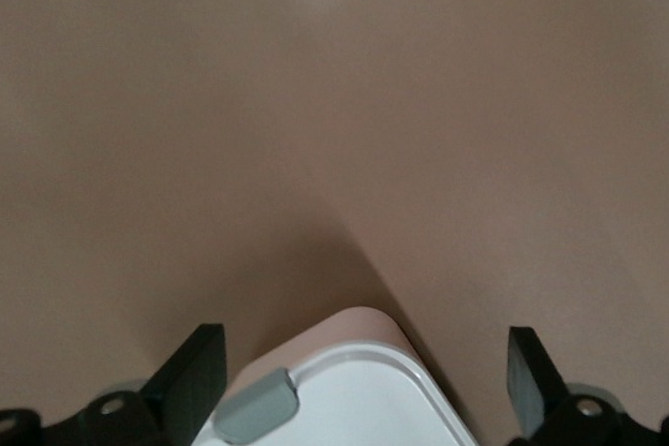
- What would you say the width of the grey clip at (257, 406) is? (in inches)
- 1.5 inches
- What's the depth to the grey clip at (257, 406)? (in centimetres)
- 34.5 centimetres
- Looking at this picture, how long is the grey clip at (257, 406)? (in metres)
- 0.067 metres
